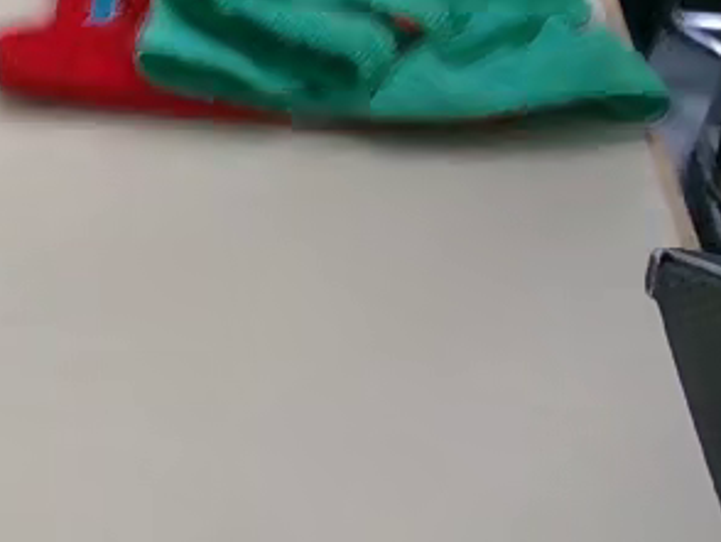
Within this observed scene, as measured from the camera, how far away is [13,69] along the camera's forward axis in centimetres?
36.4

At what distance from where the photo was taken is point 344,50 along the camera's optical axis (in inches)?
15.17

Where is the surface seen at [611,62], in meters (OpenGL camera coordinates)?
(0.106, 0.089, -0.425)

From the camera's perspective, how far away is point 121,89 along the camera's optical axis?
14.58 inches

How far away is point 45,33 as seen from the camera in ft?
1.274

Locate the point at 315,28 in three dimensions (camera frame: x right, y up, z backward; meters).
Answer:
(-0.019, 0.099, -0.390)

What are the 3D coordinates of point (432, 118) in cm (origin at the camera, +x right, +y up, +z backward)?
(2.8, 6.2, -39.5)

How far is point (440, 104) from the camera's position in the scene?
15.37 inches

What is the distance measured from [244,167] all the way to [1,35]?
0.419ft

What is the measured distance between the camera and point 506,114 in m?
0.405

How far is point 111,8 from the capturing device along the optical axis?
43.2 centimetres

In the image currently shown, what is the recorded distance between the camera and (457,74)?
0.396 metres

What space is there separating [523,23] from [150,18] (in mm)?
159

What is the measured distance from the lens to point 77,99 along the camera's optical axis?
36.7 centimetres
